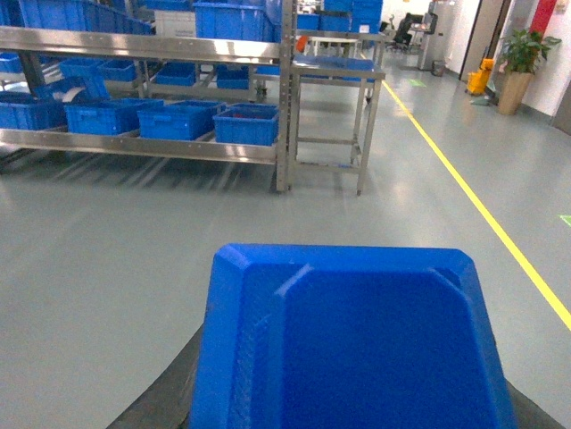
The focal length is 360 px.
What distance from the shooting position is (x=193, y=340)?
74 mm

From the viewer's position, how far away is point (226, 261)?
6.6cm

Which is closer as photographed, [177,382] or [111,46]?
[177,382]

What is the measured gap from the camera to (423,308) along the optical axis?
0.063 m

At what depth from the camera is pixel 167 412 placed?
0.062m

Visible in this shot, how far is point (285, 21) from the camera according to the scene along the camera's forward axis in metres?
1.831

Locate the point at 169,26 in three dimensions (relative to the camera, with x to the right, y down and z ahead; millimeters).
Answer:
(-830, -1333, 2407)

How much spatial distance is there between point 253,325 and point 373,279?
0.87 inches

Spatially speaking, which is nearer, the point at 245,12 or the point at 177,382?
the point at 177,382

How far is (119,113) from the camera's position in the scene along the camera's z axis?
2206 millimetres

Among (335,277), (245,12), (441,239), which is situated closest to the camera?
(335,277)

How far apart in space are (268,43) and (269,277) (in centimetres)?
195.9

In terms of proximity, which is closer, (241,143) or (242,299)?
(242,299)

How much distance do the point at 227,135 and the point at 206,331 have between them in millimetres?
2145

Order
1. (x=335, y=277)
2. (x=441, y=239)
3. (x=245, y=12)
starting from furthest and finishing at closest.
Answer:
(x=441, y=239)
(x=245, y=12)
(x=335, y=277)

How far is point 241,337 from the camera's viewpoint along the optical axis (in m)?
0.061

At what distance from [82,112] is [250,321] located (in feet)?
8.314

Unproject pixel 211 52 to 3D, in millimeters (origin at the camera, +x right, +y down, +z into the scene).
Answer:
(-416, -878, 1828)

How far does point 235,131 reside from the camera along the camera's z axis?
209.8 centimetres

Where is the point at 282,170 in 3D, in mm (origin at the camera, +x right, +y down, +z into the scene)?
(-71, -344, 2304)

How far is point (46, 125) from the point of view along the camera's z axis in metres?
2.217

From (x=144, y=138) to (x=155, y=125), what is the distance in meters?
0.107

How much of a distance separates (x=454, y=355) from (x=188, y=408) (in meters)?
0.047
